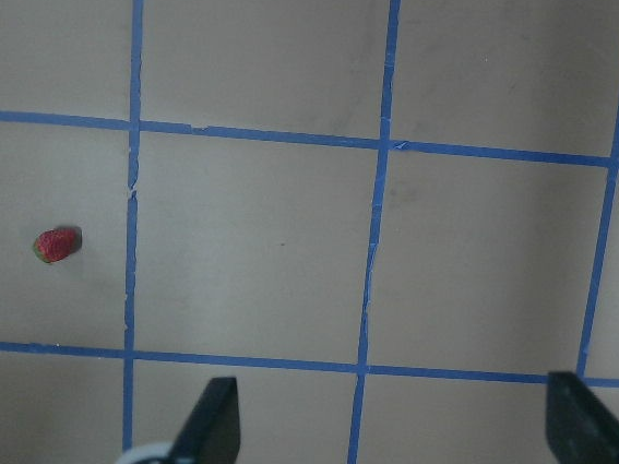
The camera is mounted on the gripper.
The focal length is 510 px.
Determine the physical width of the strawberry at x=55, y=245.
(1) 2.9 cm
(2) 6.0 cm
1
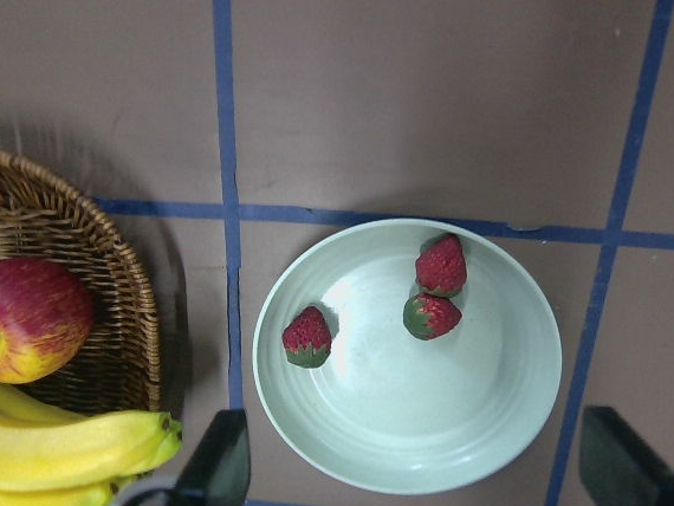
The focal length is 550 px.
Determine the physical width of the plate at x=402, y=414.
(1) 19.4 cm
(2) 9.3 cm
1
